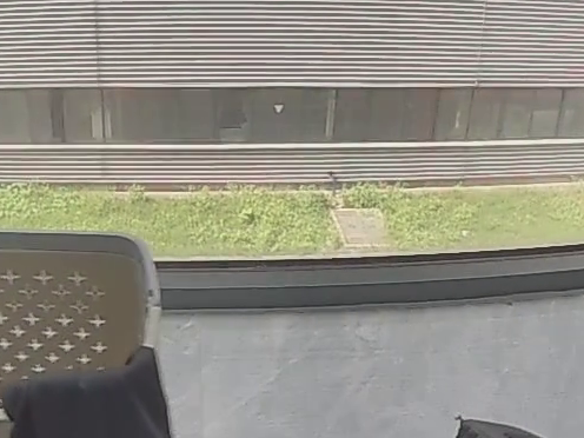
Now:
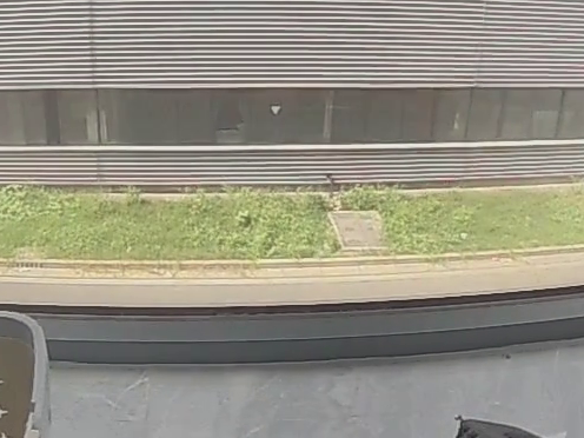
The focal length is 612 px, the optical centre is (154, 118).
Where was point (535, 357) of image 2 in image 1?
[533, 306]
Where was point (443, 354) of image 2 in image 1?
[452, 303]
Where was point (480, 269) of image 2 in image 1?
[484, 229]
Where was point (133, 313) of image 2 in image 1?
[179, 267]
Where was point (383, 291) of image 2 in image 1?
[398, 248]
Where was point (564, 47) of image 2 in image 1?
[554, 33]
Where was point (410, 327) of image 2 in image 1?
[423, 278]
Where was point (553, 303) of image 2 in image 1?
[549, 260]
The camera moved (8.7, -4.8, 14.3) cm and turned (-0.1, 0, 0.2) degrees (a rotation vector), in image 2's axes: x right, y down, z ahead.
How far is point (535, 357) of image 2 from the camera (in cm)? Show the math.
Same point in image 1: (533, 306)
Lens distortion: too large to triangulate
Depth by eye ≈ 91.1 cm
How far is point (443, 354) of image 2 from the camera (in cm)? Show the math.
Same point in image 1: (452, 303)
Lens distortion: too large to triangulate
Depth by eye ≈ 94.4 cm
